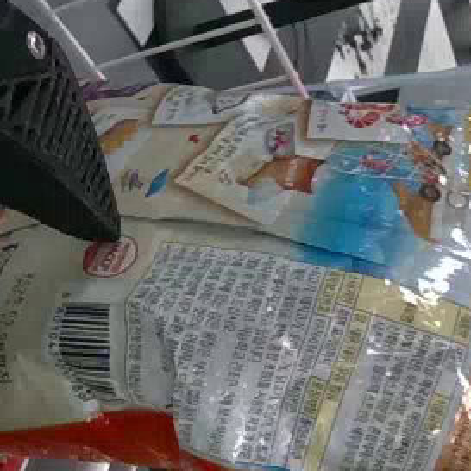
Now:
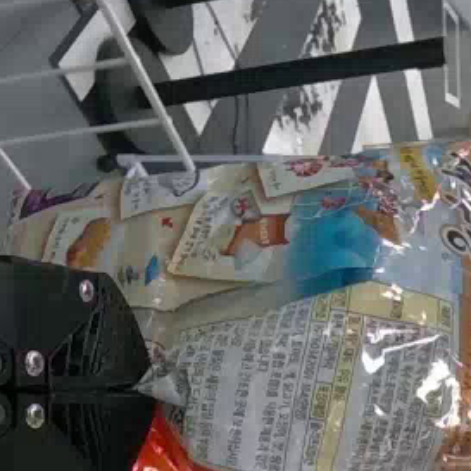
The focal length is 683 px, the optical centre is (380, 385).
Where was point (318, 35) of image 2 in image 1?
out of view
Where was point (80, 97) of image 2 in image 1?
[139, 42]
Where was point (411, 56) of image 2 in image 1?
out of view
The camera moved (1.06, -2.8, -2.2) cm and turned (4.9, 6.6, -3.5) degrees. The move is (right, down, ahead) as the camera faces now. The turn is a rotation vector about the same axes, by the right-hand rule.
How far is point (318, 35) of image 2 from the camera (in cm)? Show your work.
Match in image 1: out of view, so can't triangulate
Estimated depth: about 338.1 cm
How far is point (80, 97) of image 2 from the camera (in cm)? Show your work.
Match in image 1: (139, 42)
Lens distortion: too large to triangulate
Estimated depth: about 171.5 cm
